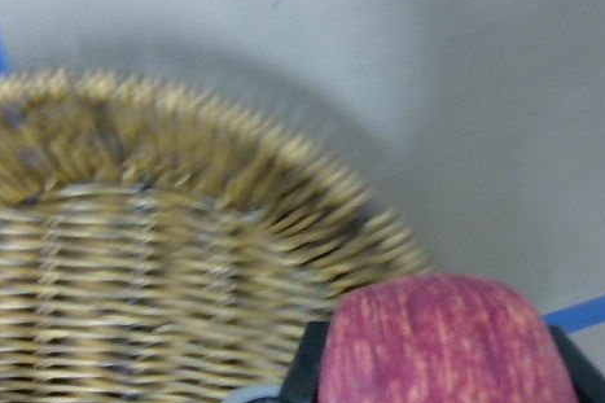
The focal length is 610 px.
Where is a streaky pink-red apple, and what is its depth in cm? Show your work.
Pixel: (445, 376)
Opposite edges: (321, 372), (565, 372)
Size in the image = 565 − 321 = 244 px
Physical size ≈ 4.7 cm
Depth = focal length × physical size ÷ size in the image = 610 × 4.7 ÷ 244 = 11.8 cm
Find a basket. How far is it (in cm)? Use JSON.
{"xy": [154, 240], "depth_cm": 21.8}
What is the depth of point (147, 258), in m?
0.22
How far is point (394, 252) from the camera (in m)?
0.18
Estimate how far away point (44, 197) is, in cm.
21.6
